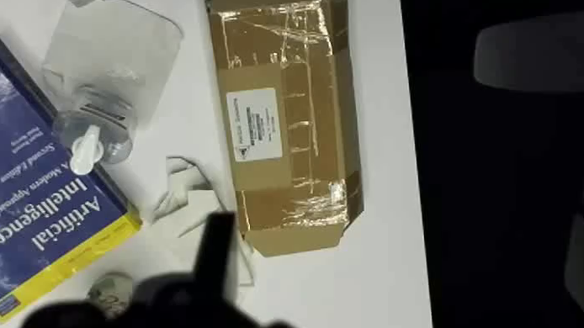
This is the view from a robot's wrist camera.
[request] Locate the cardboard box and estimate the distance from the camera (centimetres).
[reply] x=289, y=104, 63.9 centimeters
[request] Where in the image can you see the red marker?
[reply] There isn't a red marker in this view.
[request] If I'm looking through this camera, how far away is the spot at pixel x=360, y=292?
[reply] Roughly 79.5 centimeters
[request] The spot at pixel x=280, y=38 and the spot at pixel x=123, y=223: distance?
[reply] Roughly 25.9 centimeters
